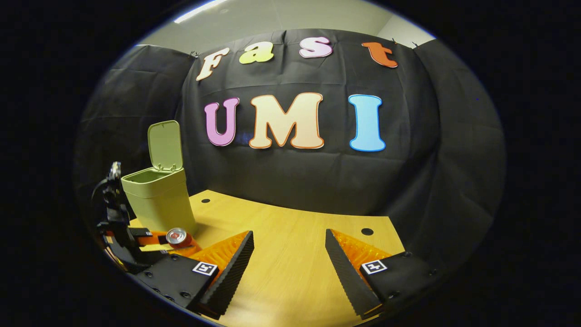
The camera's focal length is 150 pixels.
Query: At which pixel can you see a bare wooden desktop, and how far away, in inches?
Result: column 290, row 255, 16.2 in
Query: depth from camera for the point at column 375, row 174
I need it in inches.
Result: 23.4 in.
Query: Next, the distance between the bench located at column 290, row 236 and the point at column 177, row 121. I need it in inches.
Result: 47.5 in.
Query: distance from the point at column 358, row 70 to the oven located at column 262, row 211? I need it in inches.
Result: Oven not visible.
